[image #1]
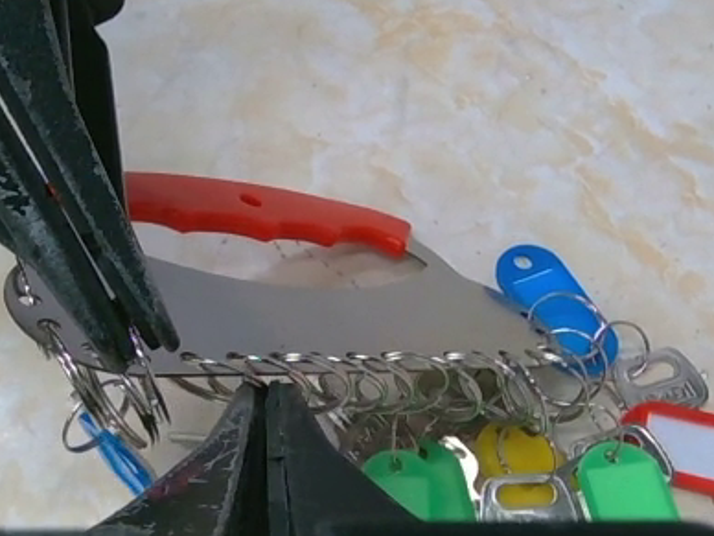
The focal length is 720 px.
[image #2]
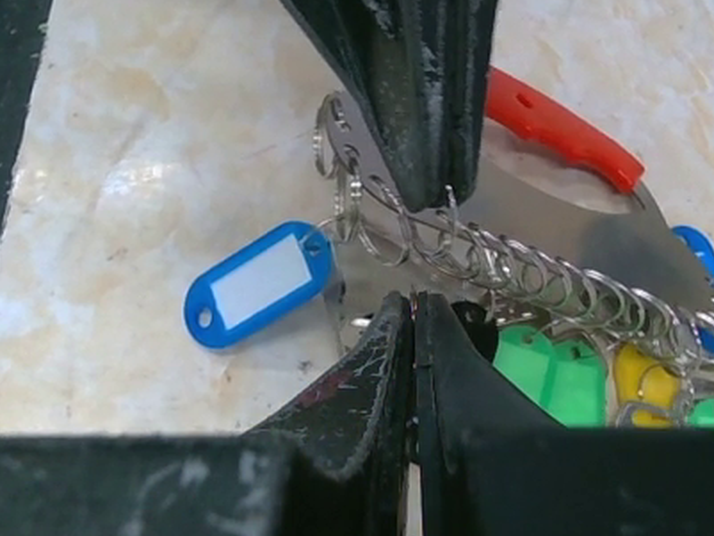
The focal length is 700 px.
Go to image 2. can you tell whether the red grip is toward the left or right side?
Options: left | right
right
